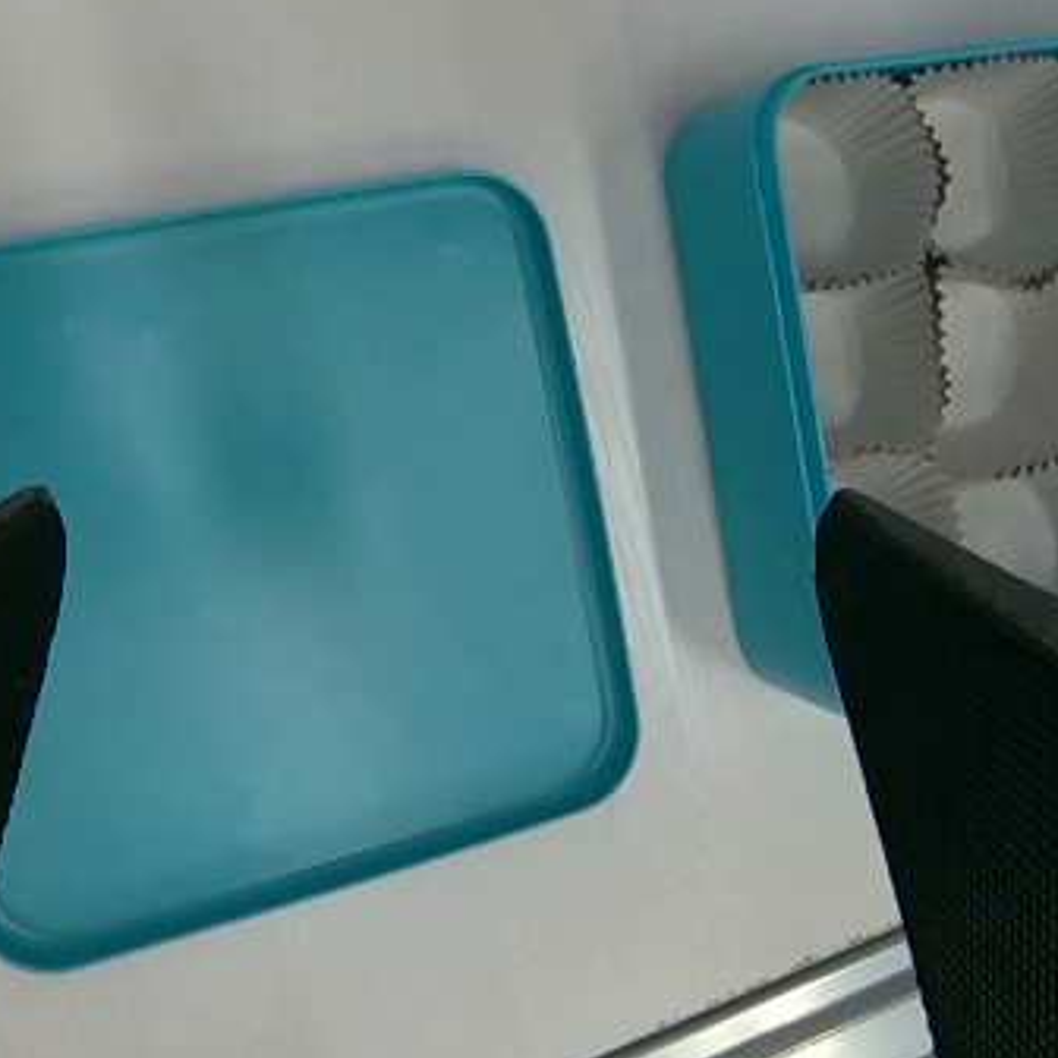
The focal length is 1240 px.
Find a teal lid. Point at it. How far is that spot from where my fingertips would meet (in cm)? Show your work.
Where the fingertips would meet: at (437, 523), depth ~ 14.9 cm
Teal lid: at (247, 558), depth ~ 33.6 cm
Ahead = object depth - fingertip depth = 33.6 - 14.9 = 18.7 cm
Right of the fingertips ~ -5.6 cm
Down from the fingertips ~ 3.2 cm
Distance = sqrt(ahead**2 + right**2 + down**2) = sqrt(18.7**2 + (-5.6)**2 + 3.2**2) = 19.8 cm
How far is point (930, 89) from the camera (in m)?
0.374
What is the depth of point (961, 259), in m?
0.371
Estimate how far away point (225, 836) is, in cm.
33.3
